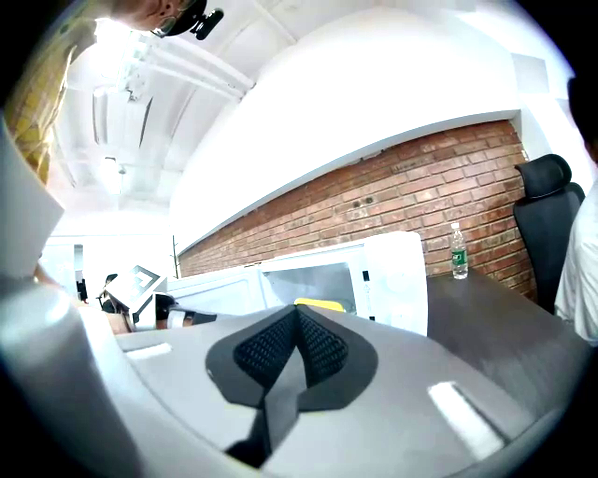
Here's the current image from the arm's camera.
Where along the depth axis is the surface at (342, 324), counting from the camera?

7.5 cm

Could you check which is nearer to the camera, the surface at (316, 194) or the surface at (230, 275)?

the surface at (230, 275)

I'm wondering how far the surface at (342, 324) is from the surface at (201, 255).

252.1 cm

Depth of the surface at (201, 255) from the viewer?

200.3 cm

